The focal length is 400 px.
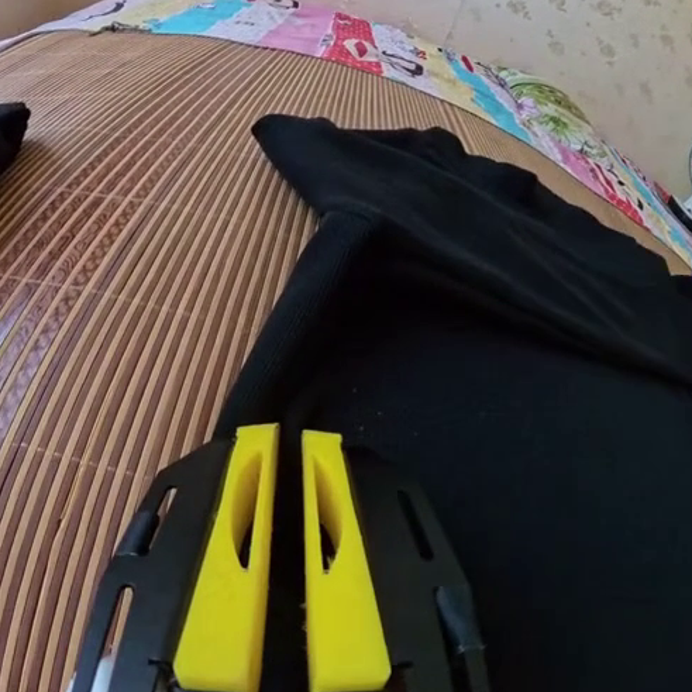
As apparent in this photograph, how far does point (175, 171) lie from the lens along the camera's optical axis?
328 mm

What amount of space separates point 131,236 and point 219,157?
14.6 cm

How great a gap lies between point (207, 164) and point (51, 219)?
0.15 m

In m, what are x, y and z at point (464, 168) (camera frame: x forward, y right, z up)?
(0.469, 0.146, 0.221)

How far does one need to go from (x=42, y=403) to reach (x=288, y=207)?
24.4 centimetres

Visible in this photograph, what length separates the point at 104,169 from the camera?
0.31m

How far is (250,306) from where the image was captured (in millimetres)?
251

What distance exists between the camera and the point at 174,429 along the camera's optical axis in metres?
0.19

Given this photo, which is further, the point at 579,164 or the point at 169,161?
the point at 579,164

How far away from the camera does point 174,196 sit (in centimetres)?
30.4

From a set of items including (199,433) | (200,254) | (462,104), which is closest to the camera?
(199,433)

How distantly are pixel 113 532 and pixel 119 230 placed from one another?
0.709ft

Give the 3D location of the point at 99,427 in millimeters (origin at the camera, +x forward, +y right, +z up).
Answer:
(173, -124, -36)

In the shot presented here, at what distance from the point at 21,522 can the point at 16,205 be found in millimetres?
259

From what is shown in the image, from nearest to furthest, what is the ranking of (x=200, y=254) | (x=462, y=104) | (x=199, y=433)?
1. (x=199, y=433)
2. (x=200, y=254)
3. (x=462, y=104)

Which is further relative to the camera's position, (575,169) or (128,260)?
(575,169)

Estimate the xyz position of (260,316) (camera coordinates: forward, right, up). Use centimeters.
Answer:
(24.8, -5.3, 1.9)

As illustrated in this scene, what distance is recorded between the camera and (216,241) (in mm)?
283

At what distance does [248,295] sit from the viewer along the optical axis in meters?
0.26

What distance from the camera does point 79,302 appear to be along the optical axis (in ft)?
0.70

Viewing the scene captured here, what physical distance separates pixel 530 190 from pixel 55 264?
0.53 metres

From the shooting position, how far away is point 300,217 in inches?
12.94

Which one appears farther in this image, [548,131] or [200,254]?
[548,131]
